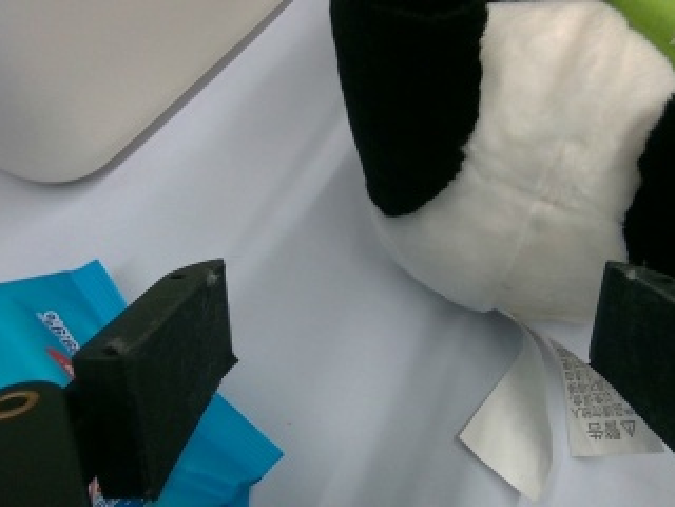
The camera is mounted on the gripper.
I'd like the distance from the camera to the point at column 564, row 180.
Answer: About 13.3 cm from the camera.
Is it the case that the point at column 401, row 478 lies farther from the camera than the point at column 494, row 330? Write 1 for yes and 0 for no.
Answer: 0
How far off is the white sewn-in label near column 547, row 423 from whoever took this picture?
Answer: Roughly 18.1 cm from the viewpoint.
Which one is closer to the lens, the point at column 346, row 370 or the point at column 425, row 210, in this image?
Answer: It looks like the point at column 425, row 210 is nearer.
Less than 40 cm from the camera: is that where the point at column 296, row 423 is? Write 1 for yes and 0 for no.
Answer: 1
